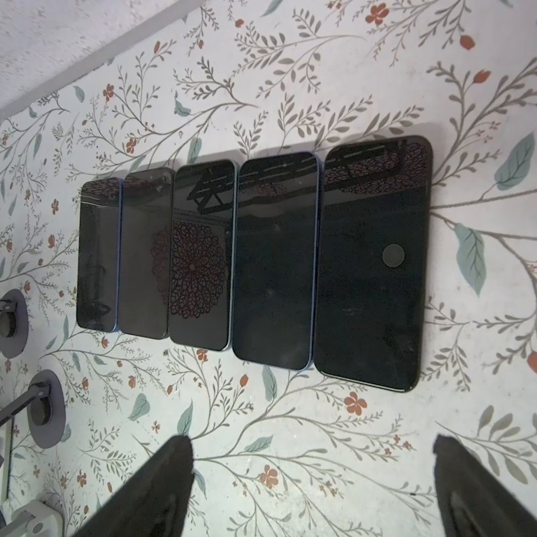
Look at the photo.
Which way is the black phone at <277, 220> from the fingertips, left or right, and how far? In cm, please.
left: 2.5

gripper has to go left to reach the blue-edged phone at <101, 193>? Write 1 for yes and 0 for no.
1

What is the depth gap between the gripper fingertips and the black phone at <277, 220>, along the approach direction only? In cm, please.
16.7

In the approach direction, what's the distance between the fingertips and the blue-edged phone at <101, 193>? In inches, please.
10.6

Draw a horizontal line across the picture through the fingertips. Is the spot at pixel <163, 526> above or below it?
below

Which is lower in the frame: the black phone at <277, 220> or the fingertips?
the fingertips

